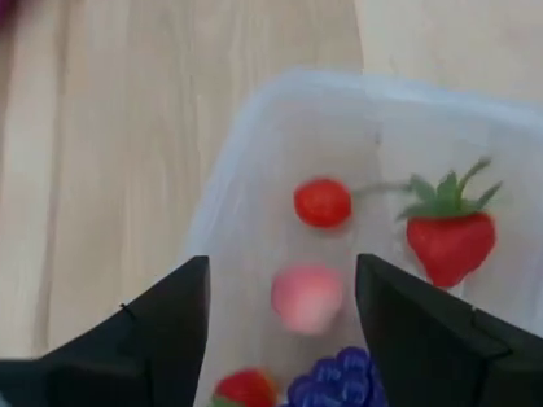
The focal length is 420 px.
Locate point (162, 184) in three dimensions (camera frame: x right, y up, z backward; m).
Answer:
(-0.061, 0.011, -0.230)

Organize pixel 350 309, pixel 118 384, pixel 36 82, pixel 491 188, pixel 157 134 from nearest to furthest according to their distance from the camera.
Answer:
pixel 118 384 → pixel 491 188 → pixel 350 309 → pixel 157 134 → pixel 36 82

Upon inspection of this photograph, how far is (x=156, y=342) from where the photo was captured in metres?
0.062

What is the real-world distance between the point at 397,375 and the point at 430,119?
0.332ft

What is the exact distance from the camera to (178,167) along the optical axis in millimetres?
231

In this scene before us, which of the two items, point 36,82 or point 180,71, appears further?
point 36,82

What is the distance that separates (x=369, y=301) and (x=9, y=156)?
266 millimetres

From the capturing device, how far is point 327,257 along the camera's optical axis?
0.646 feet

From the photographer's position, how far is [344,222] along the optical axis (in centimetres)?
19.9

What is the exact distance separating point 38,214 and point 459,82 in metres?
0.245

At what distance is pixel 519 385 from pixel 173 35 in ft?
0.841

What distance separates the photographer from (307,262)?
0.650 feet

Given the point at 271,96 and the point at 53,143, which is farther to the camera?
the point at 53,143

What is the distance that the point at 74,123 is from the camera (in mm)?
259

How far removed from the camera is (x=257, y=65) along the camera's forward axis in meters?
0.234

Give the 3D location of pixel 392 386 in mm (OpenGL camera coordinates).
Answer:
(24, -37, -87)

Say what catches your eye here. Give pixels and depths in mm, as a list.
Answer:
- red cherry (324,201): 182 mm
- strawberry (450,239): 159 mm

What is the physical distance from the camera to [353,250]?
0.195 meters
